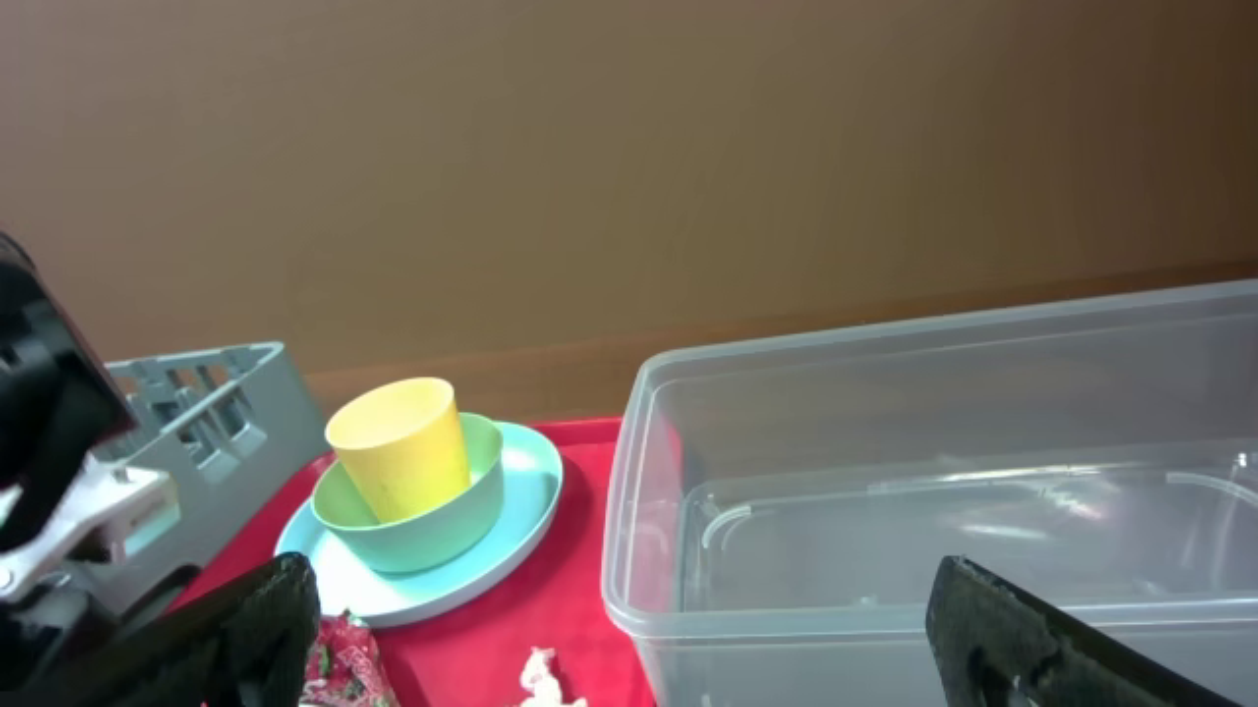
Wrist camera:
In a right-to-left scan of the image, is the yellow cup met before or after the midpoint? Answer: after
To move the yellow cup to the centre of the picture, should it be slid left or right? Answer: right
